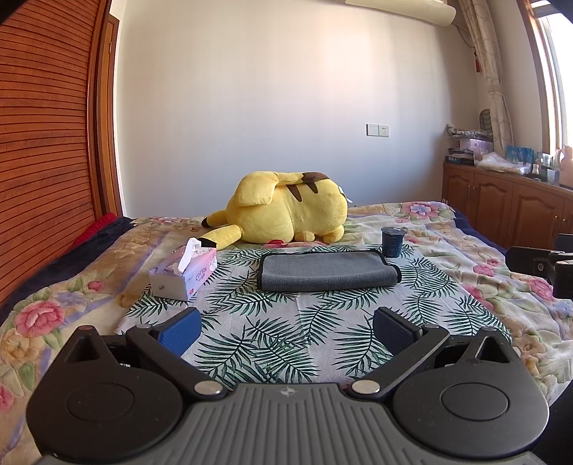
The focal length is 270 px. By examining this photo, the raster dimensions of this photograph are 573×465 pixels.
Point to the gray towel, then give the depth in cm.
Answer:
(328,269), 56.3 cm

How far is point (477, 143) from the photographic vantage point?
1.41 metres

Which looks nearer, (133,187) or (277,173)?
(277,173)

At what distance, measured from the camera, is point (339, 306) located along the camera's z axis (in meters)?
0.45

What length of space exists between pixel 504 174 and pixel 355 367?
1.53 m

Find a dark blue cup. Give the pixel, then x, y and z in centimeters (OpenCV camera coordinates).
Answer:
[393,241], at (26.0, -1.5, 63.0)

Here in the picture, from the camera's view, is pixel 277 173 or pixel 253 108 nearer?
pixel 277 173

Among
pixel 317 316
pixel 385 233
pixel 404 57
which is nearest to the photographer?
pixel 317 316

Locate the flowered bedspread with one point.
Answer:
(47, 322)

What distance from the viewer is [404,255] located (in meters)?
0.65

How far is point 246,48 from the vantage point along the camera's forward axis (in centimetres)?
140.7

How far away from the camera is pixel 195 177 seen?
1712 mm

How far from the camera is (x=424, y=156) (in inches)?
67.87

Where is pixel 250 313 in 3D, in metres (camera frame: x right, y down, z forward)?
(-0.065, 0.110, 0.437)

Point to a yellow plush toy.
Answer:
(287, 210)

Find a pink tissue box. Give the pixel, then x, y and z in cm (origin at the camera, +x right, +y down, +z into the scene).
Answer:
(184, 273), at (-18.9, 4.6, 45.9)

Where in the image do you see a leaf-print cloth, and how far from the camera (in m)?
(287, 340), 0.372 m

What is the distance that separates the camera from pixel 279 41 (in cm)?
140.2

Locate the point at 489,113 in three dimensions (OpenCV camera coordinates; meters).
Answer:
(1.542, -1.038, 1.411)

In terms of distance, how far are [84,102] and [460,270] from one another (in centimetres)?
129.5

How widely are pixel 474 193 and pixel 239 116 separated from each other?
1.64 m

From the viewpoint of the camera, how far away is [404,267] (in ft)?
1.93

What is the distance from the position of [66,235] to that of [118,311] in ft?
1.38
